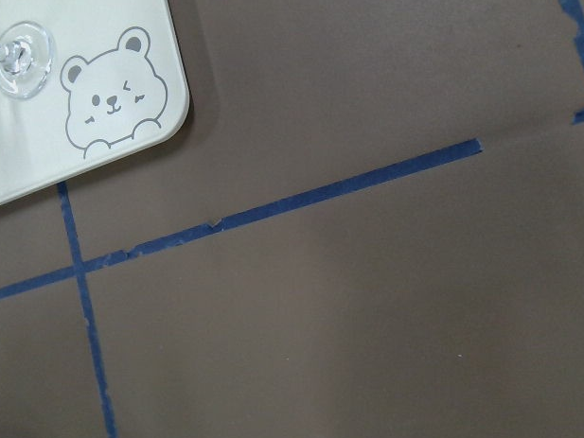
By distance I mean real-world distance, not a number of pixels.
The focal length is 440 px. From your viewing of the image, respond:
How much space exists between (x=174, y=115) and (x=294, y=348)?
19.7 cm

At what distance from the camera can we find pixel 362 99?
0.301m

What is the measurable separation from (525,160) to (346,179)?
111mm

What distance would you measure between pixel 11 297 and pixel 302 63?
32.7 centimetres

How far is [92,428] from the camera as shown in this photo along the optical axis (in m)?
0.362

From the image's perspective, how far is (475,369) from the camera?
275mm

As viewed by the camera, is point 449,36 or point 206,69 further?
point 206,69

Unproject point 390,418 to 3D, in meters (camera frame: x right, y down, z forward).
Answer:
(0.065, 0.132, 0.290)

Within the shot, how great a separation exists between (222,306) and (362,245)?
0.377 ft

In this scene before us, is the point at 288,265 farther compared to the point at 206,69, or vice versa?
the point at 206,69

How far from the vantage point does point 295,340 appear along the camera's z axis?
311 mm

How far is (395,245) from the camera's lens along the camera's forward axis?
0.292m

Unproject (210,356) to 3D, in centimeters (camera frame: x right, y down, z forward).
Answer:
(-6.1, 10.4, 33.1)

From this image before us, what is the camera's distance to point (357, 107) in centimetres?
30.2

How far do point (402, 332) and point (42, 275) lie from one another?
0.308 m

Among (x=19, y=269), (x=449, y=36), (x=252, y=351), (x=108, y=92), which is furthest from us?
(x=19, y=269)

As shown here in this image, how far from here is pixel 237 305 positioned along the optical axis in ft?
1.068

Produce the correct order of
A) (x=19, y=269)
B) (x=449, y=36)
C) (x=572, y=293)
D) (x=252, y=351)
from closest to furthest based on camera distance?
(x=572, y=293) → (x=449, y=36) → (x=252, y=351) → (x=19, y=269)

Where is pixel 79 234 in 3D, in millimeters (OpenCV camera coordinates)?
(-181, 13, 371)

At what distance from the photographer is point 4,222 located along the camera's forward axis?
39.8 centimetres

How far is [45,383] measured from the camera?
0.378m

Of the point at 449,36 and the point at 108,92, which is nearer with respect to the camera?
the point at 449,36

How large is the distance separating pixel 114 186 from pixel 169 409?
0.602ft
